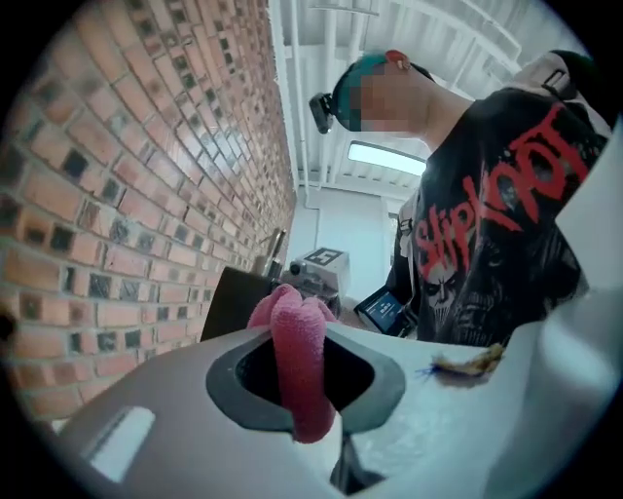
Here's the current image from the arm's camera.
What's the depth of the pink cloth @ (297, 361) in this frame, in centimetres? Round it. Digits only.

7

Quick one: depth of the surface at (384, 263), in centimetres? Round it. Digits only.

181

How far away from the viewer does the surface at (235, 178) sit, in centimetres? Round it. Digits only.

58

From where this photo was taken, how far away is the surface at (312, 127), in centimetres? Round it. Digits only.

135

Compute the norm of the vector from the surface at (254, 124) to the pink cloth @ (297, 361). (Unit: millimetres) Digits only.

925

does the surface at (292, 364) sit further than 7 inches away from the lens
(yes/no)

No

